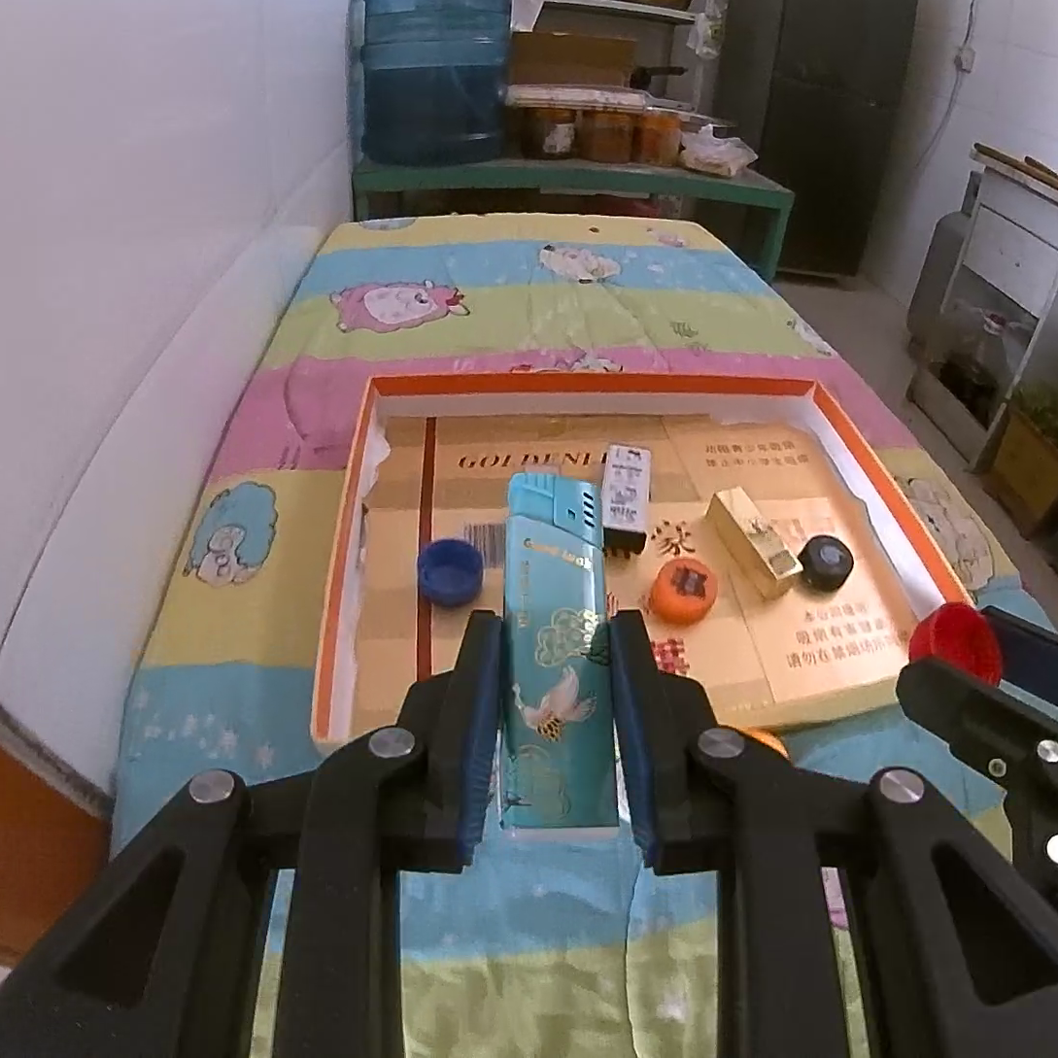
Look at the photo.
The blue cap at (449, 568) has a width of 0.03m.
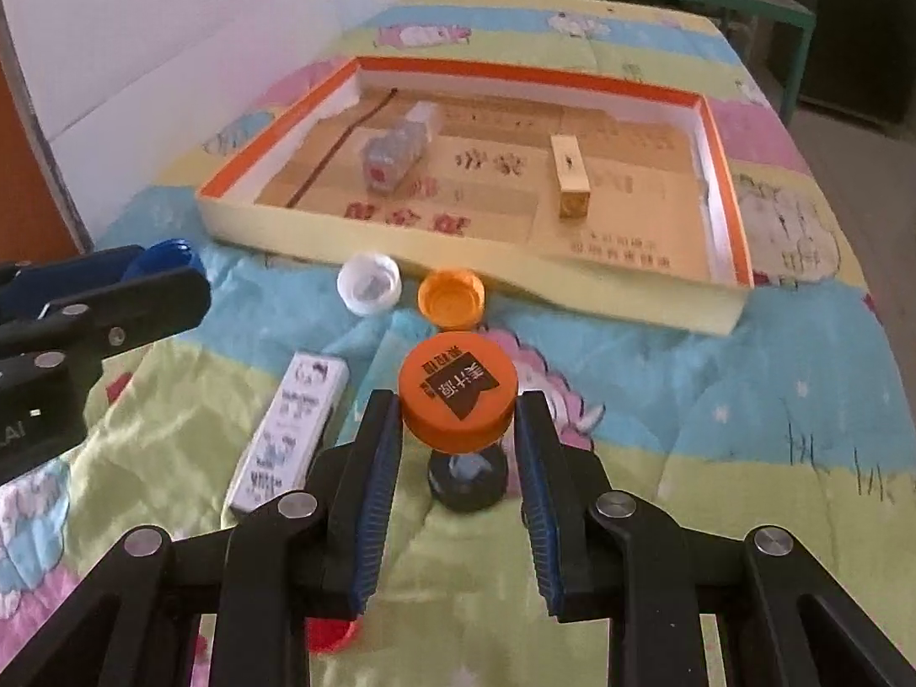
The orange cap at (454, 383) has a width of 0.03m.
